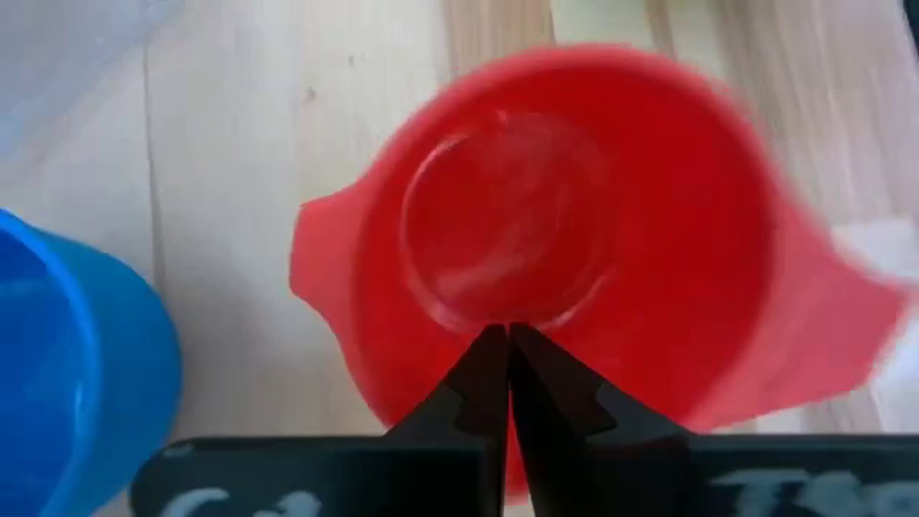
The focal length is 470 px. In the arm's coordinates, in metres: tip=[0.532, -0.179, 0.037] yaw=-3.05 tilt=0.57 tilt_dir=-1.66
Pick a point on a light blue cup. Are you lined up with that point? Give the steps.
Light blue cup: at (91, 366)
Spot straight below the gripper: (484, 348)
Gap right in the picture ≈ -0.082 m
Gap up in the picture ≈ -0.006 m
Picture right, in the arm's axes = (cos(yaw), sin(yaw)) = (cos(-3.05), sin(-3.05)) = (-0.996, -0.091)
Picture up, in the arm's axes = (-sin(yaw), cos(yaw)) = (0.091, -0.996)
Move = gap right · picture right + gap up · picture up = -0.082 · (-0.996, -0.091) + (-0.006) · (0.091, -0.996) = (0.081, 0.013) m
New position = tip + move = (0.532, -0.179) + (0.081, 0.013) = (0.613, -0.166) m
Distance to move = √(0.081² + 0.013²) = 0.082 m
Lined up (within 0.02 m)? 0.082 ≥ 0.02, so no
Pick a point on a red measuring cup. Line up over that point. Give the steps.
Red measuring cup: at (569, 206)
Spot straight below the gripper: (484, 348)
Gap right in the picture ≈ 0.023 m
Gap up in the picture ≈ 0.040 m
Picture right, in the arm's axes = (cos(yaw), sin(yaw)) = (cos(-3.05), sin(-3.05)) = (-0.996, -0.091)
Picture up, in the arm's axes = (-sin(yaw), cos(yaw)) = (0.091, -0.996)
Move = gap right · picture right + gap up · picture up = 0.023 · (-0.996, -0.091) + 0.040 · (0.091, -0.996) = (-0.019, -0.042) m
New position = tip + move = (0.532, -0.179) + (-0.019, -0.042) = (0.513, -0.221) m
Distance to move = √((-0.019)² + (-0.042)²) = 0.046 m
Lined up before moving (within 0.02 m)? 0.046 ≥ 0.02, so no
